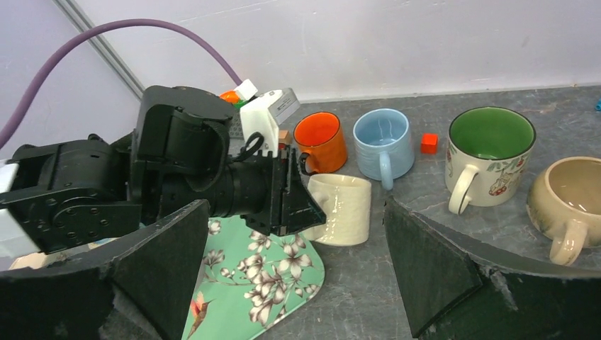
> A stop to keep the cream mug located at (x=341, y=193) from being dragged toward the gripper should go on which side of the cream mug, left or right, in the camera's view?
Left
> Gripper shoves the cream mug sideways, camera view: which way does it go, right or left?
Right
